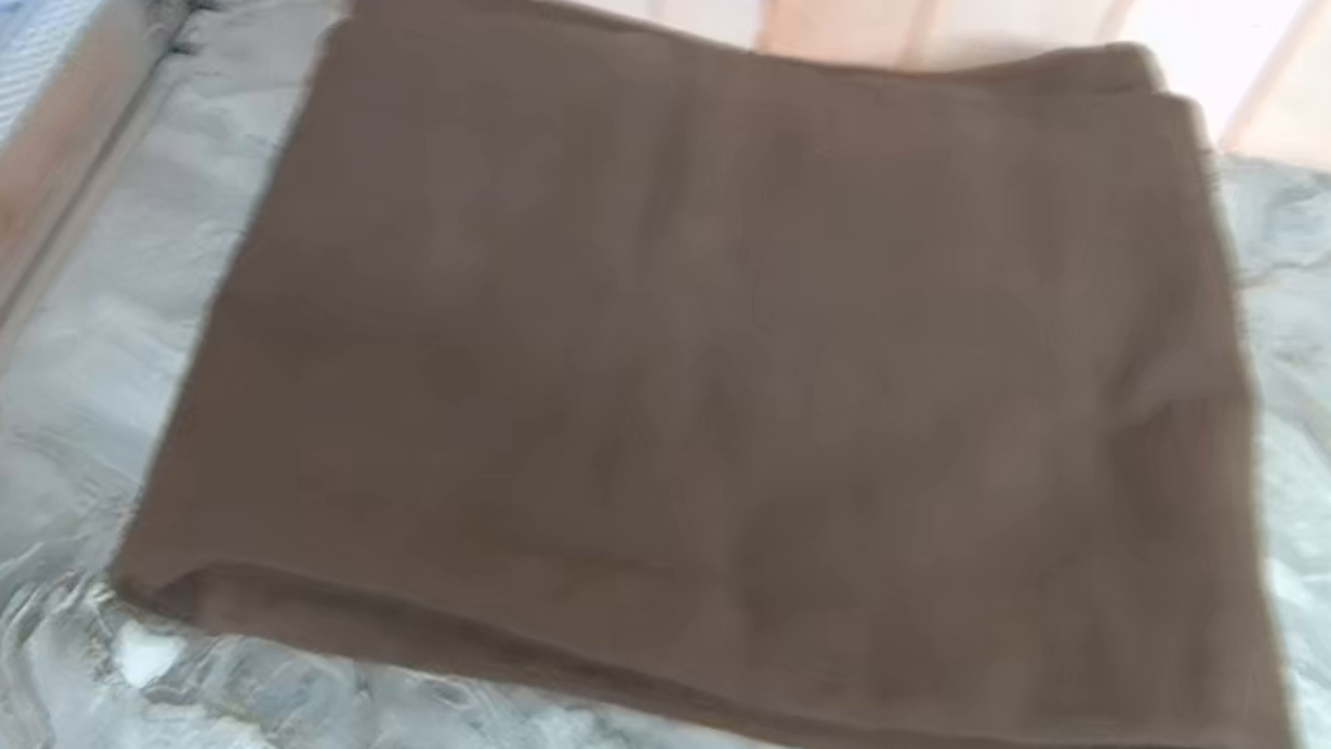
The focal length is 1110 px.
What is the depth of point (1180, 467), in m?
0.321
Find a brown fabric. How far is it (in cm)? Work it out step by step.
Pixel: (723, 390)
Edges: (207, 325), (1253, 438)
Apparent size = √((1253 − 207)² + (438 − 325)²) = 1052 px
Actual size ≈ 32.9 cm
Distance = focal length × actual size / apparent size = 1110 × 32.9 / 1052 = 34.7 cm
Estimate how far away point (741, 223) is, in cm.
38.2
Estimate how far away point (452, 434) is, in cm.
35.6
